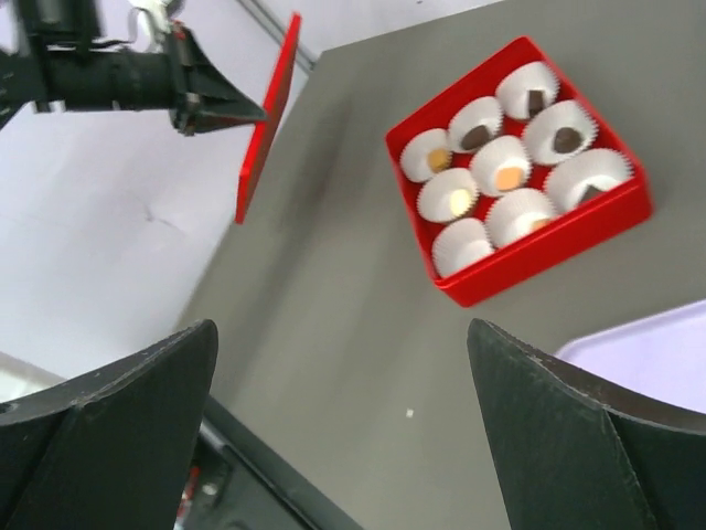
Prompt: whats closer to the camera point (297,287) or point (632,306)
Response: point (632,306)

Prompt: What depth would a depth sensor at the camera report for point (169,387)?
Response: 0.108 m

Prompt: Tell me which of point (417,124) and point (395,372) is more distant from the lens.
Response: point (417,124)

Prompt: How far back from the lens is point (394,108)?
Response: 0.675 m

